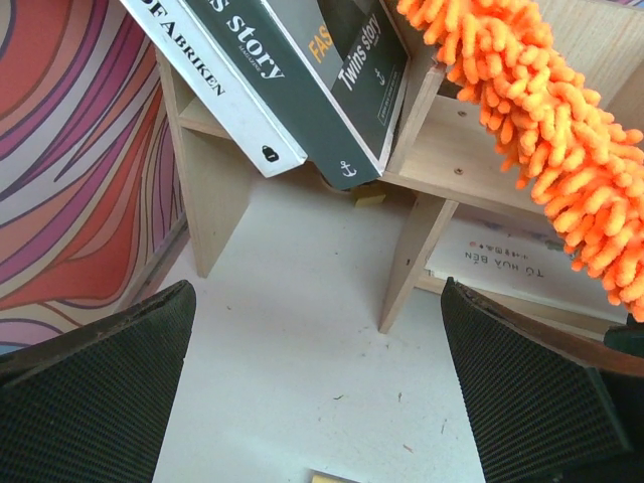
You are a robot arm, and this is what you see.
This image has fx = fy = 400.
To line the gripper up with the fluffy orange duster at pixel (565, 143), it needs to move 13.1 centimetres right.
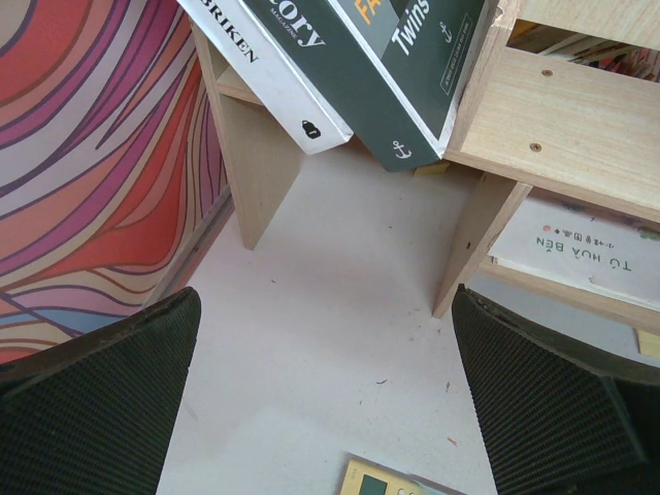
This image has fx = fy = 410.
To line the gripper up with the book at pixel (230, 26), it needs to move 4.9 centimetres left.
